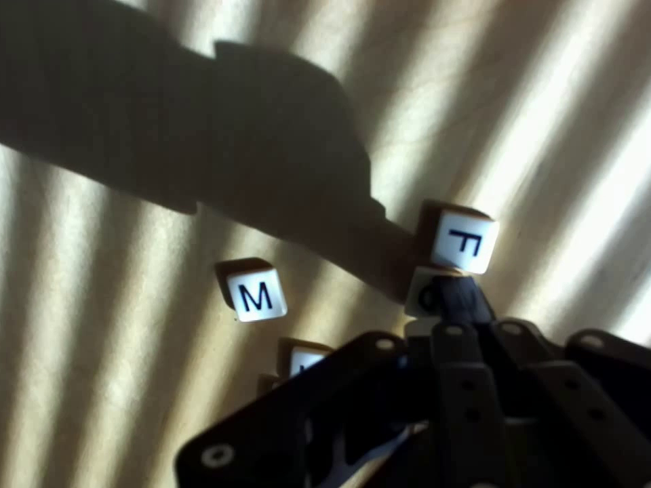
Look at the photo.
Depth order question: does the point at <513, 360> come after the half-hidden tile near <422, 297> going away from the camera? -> No
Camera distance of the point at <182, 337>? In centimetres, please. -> About 20.0 cm
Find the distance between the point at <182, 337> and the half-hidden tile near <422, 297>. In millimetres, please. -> About 96 mm
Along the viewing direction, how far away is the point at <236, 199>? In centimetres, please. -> About 17.5 cm
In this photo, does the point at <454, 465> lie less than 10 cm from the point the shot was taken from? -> Yes
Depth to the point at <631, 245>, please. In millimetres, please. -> About 155 mm
